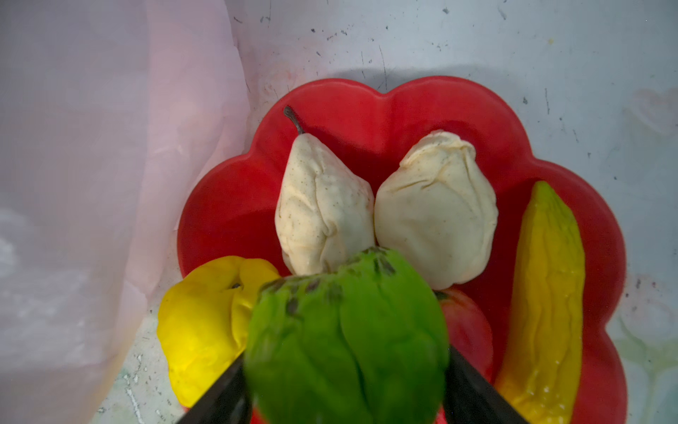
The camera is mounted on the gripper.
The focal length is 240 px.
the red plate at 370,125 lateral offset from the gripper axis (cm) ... right: 1.8
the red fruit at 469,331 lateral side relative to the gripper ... right
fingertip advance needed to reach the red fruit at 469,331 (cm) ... 2.2
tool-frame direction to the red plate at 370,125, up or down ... up
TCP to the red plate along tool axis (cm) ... 10.0
